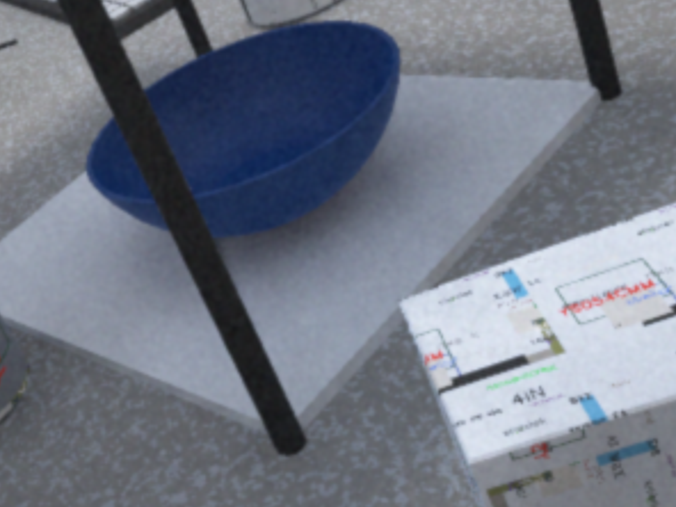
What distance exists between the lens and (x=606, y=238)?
306mm

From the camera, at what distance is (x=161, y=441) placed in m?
0.422

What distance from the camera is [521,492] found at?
0.865ft

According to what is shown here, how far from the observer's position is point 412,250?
46.4 cm

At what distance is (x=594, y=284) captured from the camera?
29.3 cm

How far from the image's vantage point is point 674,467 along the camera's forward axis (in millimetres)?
267
